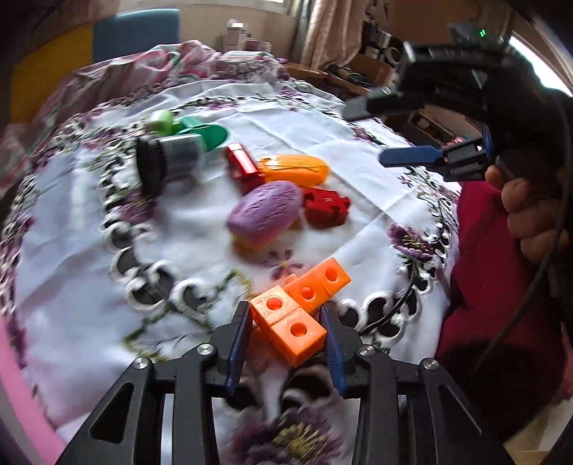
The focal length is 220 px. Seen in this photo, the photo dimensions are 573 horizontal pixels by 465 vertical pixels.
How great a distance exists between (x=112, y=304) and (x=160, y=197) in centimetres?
10.9

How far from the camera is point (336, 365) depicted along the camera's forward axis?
76mm

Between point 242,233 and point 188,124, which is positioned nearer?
point 242,233

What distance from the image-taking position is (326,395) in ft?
0.35

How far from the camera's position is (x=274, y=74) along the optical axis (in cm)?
45.4

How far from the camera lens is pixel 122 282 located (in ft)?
0.41

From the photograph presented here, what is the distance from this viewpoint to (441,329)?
150mm

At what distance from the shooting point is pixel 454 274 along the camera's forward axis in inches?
6.74

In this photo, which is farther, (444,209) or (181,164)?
(444,209)

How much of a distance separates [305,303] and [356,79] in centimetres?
166.7

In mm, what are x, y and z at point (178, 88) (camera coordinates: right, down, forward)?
(-224, -344, 332)

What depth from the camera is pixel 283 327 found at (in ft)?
0.33

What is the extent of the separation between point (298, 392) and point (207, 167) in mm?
224

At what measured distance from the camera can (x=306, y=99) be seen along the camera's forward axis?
1.469 feet

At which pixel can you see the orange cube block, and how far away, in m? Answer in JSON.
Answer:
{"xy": [299, 307], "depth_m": 0.110}

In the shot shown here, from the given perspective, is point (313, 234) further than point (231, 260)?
Yes

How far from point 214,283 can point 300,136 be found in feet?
0.86

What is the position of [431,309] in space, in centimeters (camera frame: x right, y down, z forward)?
(13.1, 5.3, 15.9)
